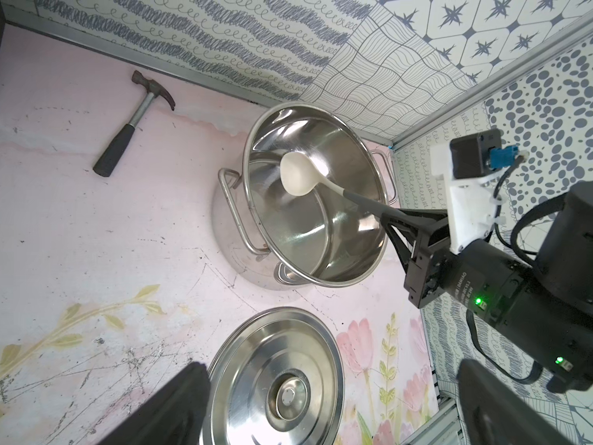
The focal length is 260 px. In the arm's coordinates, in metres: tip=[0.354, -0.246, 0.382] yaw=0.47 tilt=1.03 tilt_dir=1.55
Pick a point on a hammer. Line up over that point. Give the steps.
Hammer: pixel (108, 161)
Going straight down, the gripper lands at: (172, 351)
Error right in the image ~ -0.126 m
Error up in the image ~ 0.224 m
Image right, in the arm's axes = (cos(yaw), sin(yaw)) = (cos(0.47), sin(0.47)) = (0.892, 0.453)
Image up, in the arm's axes = (-sin(yaw), cos(yaw)) = (-0.453, 0.892)
Move = error right * image right + error up * image up = -0.126 * (0.892, 0.453) + 0.224 * (-0.453, 0.892) = (-0.214, 0.143) m
New position = tip + move = (0.354, -0.246) + (-0.214, 0.143) = (0.140, -0.103) m
Distance to move = sqrt((-0.214)**2 + 0.143**2) = 0.257 m
Lined up before the move (within 0.02 m)? 0.257 >= 0.02, so no
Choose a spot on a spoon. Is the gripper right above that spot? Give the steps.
Spoon: pixel (299, 174)
Going straight down, the gripper lands at: (172, 351)
Error right in the image ~ 0.136 m
Error up in the image ~ 0.275 m
Image right, in the arm's axes = (cos(yaw), sin(yaw)) = (cos(0.47), sin(0.47)) = (0.892, 0.453)
Image up, in the arm's axes = (-sin(yaw), cos(yaw)) = (-0.453, 0.892)
Move = error right * image right + error up * image up = 0.136 * (0.892, 0.453) + 0.275 * (-0.453, 0.892) = (-0.003, 0.307) m
New position = tip + move = (0.354, -0.246) + (-0.003, 0.307) = (0.351, 0.061) m
Distance to move = sqrt((-0.003)**2 + 0.307**2) = 0.307 m
Lined up (within 0.02 m)? 0.307 >= 0.02, so no
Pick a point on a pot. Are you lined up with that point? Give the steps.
Pot: pixel (302, 240)
Going straight down, the gripper lands at: (172, 351)
Error right in the image ~ 0.194 m
Error up in the image ~ 0.190 m
Image right, in the arm's axes = (cos(yaw), sin(yaw)) = (cos(0.47), sin(0.47)) = (0.892, 0.453)
Image up, in the arm's axes = (-sin(yaw), cos(yaw)) = (-0.453, 0.892)
Move = error right * image right + error up * image up = 0.194 * (0.892, 0.453) + 0.190 * (-0.453, 0.892) = (0.087, 0.257) m
New position = tip + move = (0.354, -0.246) + (0.087, 0.257) = (0.441, 0.011) m
Distance to move = sqrt(0.087**2 + 0.257**2) = 0.271 m
Lined up (within 0.02 m)? 0.271 >= 0.02, so no
